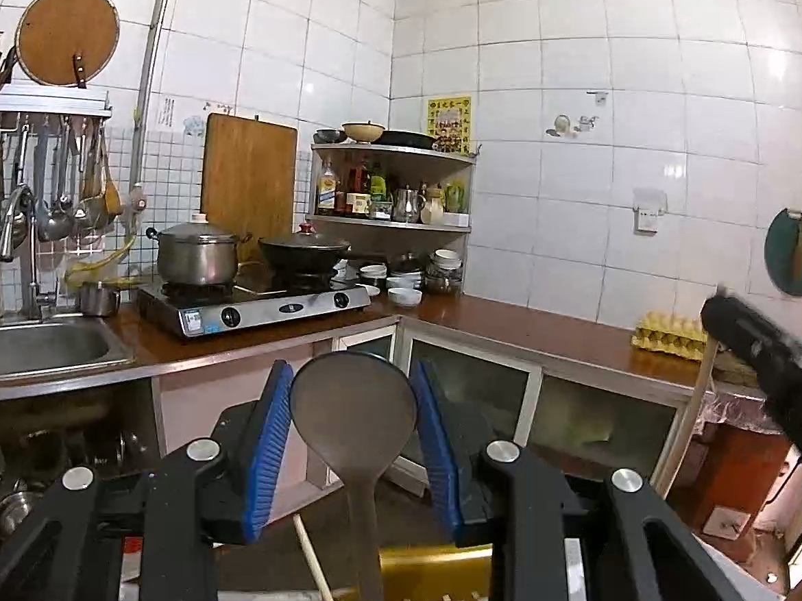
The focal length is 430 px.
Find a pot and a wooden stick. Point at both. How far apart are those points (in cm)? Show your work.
Pot: at (197, 253), depth ≈ 111.4 cm
Wooden stick: at (318, 575), depth ≈ 22.1 cm
Offset across the image ≈ 46.7 cm
Depth offset = 111.4 - 22.1 = 89.3 cm
Straight-line distance = sqrt(offset across the image^2 + depth offset^2) = sqrt(46.7^2 + 89.3^2) = 100.8 cm
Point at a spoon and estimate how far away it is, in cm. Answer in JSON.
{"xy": [352, 405], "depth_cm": 11.3}
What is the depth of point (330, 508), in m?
1.386
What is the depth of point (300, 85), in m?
1.745
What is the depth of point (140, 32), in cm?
118.1
